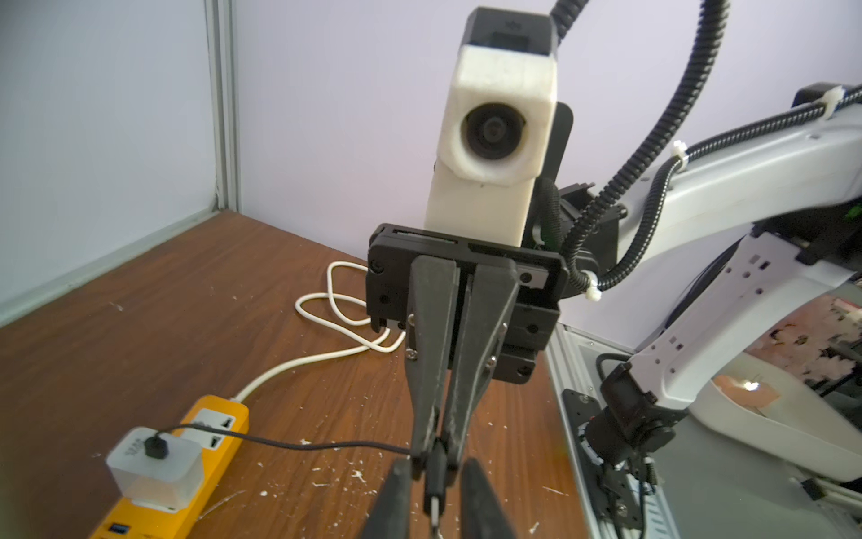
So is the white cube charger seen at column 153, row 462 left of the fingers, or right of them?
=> left
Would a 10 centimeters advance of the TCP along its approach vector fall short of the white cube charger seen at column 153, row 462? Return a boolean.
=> False
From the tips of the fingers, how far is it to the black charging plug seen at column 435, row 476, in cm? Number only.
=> 0.3
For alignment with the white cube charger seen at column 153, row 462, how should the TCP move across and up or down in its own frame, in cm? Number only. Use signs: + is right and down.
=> -20.0, 11.1
